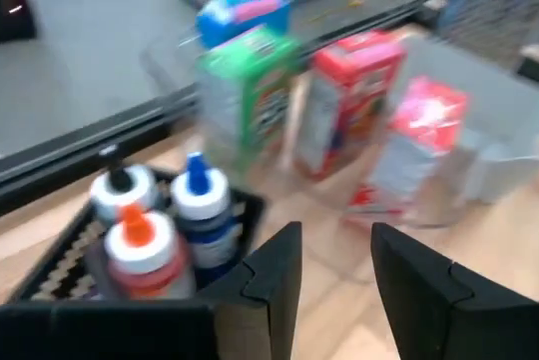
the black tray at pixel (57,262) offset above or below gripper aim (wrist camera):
down 51 millimetres
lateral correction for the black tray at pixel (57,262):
left 157 millimetres
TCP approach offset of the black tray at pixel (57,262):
62 millimetres
